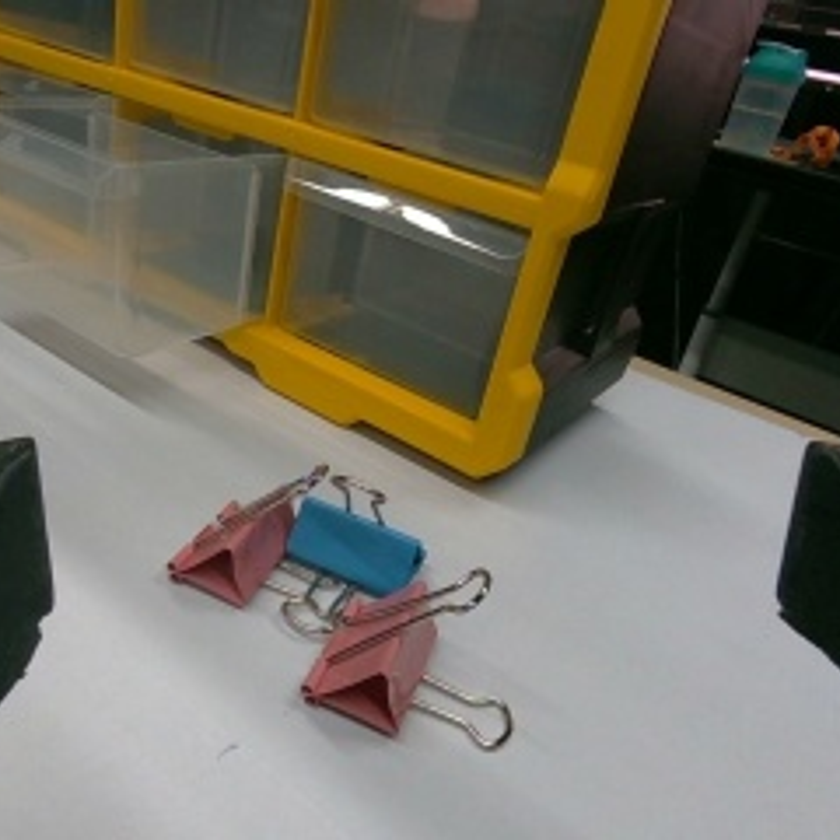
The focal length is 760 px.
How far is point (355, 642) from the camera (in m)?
0.21
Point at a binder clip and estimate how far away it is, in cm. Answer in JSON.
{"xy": [229, 558], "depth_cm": 24.1}
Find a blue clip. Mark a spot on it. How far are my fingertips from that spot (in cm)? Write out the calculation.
Where the fingertips would meet: at (408, 463), depth ≈ 11.2 cm
Blue clip: at (348, 547), depth ≈ 24.7 cm
Ahead = object depth - fingertip depth = 24.7 - 11.2 = 13.5 cm
Right of the fingertips ≈ -0.9 cm
Down from the fingertips ≈ 3.5 cm
Straight-line distance = √(ahead² + right² + down²) = √(13.5² + (-0.9)² + 3.5²) = 14.0 cm
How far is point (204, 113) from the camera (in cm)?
35.2
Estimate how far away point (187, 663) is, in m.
0.21
